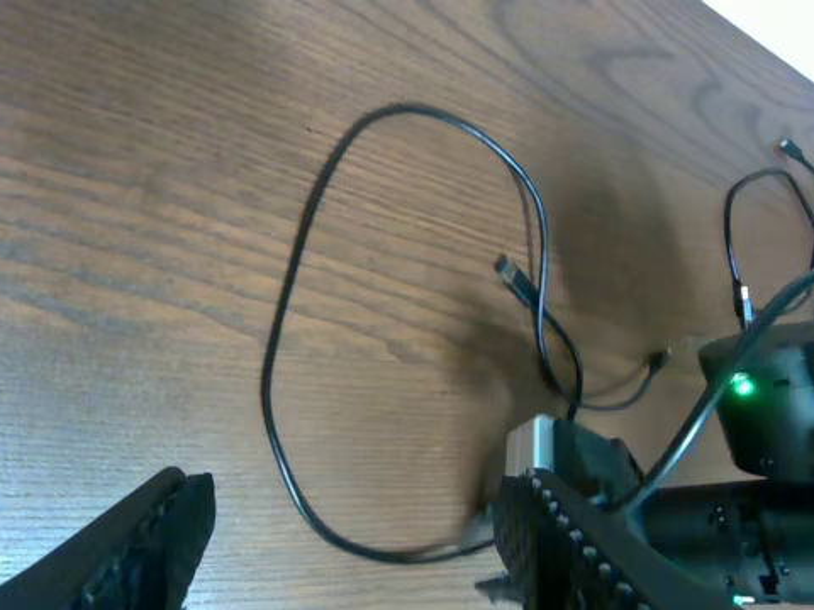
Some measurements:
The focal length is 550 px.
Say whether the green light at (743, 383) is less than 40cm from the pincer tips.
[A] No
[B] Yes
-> [B] Yes
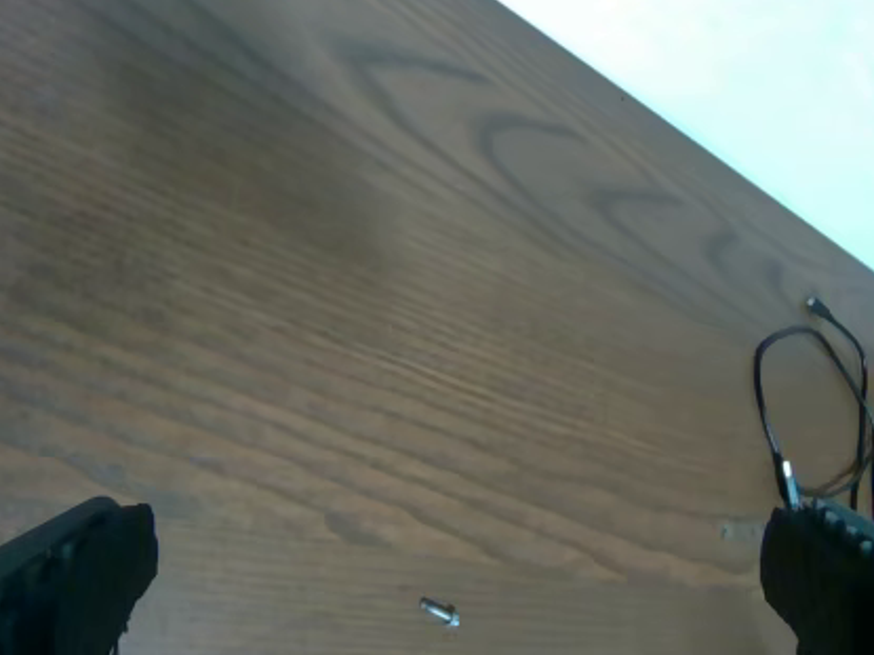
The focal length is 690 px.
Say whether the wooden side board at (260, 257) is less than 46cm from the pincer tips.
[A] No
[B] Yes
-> [B] Yes
